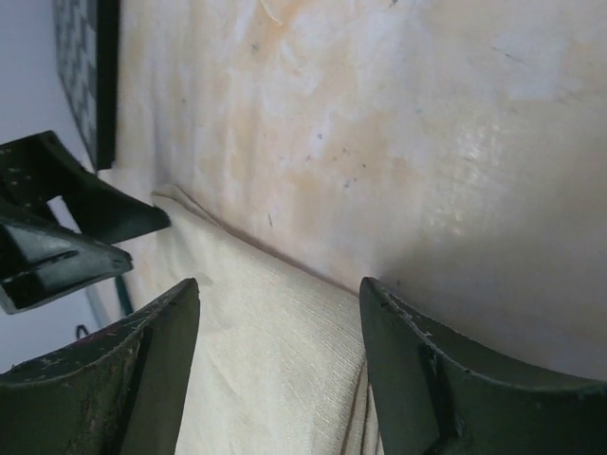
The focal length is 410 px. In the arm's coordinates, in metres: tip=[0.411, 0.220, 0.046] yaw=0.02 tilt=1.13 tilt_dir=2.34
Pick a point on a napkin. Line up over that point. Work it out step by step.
Napkin: pixel (258, 332)
Going straight down, the gripper lands at: (340, 275)
Error right in the picture ≈ -0.064 m
Error up in the picture ≈ -0.046 m
Picture right, in the arm's axes = (cos(yaw), sin(yaw)) = (cos(0.02), sin(0.02)) = (1.000, 0.020)
Picture up, in the arm's axes = (-sin(yaw), cos(yaw)) = (-0.020, 1.000)
Move = error right × picture right + error up × picture up = -0.064 × (1.000, 0.020) + (-0.046) × (-0.020, 1.000) = (-0.063, -0.047) m
New position = tip + move = (0.411, 0.220) + (-0.063, -0.047) = (0.348, 0.173) m
Distance to move = √((-0.063)² + (-0.047)²) = 0.079 m
Lined up before the move (within 0.02 m)? 0.079 ≥ 0.02, so no
